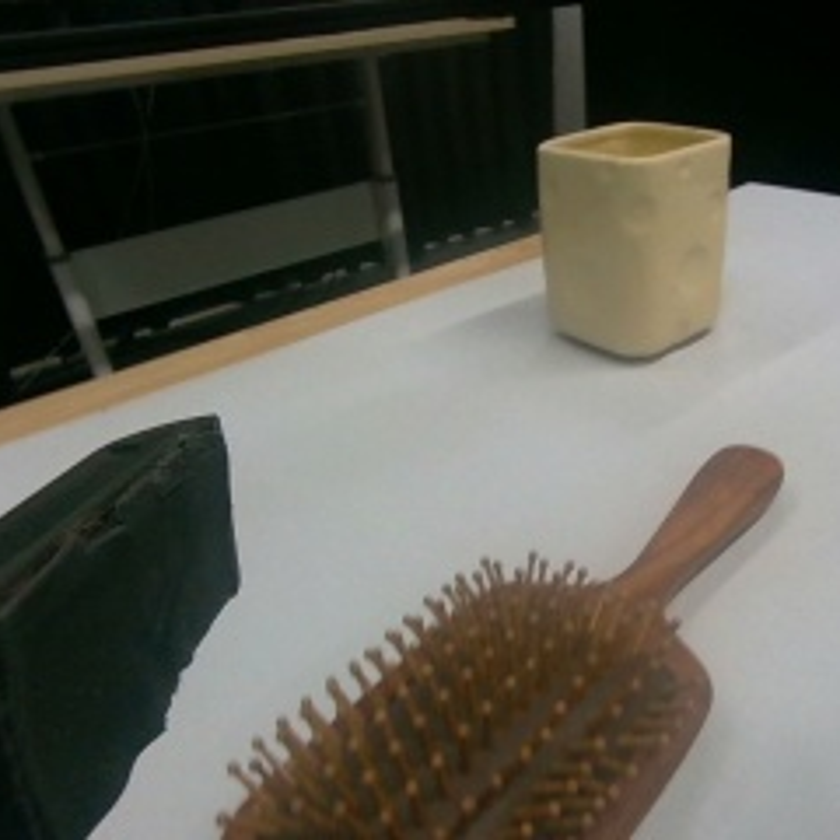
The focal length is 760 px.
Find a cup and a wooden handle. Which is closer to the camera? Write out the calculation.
Cup: at (635, 176), depth ≈ 36.5 cm
Wooden handle: at (729, 495), depth ≈ 28.5 cm
Depths: 28.5 < 36.5
Answer: wooden handle
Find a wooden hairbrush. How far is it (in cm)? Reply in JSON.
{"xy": [516, 729], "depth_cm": 18.5}
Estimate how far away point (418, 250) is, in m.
2.526
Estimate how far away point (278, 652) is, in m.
0.254
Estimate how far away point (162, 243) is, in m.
1.633
